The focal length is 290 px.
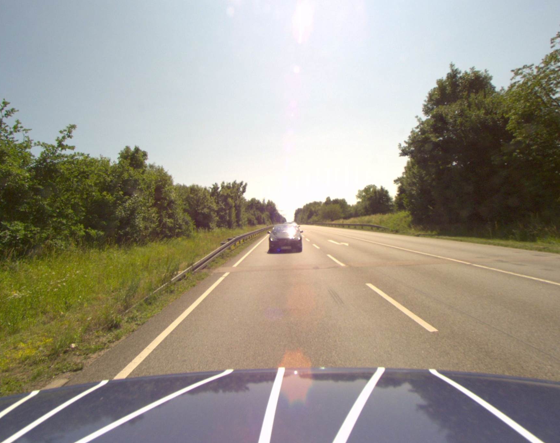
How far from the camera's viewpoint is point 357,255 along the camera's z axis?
12.6 m

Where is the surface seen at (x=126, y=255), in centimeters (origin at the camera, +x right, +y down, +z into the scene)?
(-632, 140, 1215)

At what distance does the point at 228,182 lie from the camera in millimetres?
44387

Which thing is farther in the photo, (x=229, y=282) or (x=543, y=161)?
(x=543, y=161)

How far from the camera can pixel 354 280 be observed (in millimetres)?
7730

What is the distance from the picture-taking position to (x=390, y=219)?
123 ft

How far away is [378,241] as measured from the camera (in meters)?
19.0

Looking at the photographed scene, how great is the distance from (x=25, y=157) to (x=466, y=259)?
14.9 m

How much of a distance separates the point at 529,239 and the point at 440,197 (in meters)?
11.6

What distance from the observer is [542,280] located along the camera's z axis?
22.5ft

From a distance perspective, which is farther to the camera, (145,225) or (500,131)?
(500,131)

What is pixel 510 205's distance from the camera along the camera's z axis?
17.8m

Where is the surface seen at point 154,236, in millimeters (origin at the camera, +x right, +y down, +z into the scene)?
(-6677, 782, 15664)

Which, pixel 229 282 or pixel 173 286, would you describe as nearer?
pixel 173 286

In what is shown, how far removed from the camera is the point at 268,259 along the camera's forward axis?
12803mm

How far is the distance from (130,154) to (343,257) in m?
11.6

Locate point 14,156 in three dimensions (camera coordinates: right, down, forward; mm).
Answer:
(-7717, -1874, 8605)

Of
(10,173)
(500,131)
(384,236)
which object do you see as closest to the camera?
(10,173)

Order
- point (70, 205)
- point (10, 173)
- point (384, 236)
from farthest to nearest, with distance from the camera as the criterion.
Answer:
1. point (384, 236)
2. point (70, 205)
3. point (10, 173)

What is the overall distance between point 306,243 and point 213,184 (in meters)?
18.3

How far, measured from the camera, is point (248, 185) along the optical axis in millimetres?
44508

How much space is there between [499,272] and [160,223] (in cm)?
1544

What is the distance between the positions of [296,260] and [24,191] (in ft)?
28.8
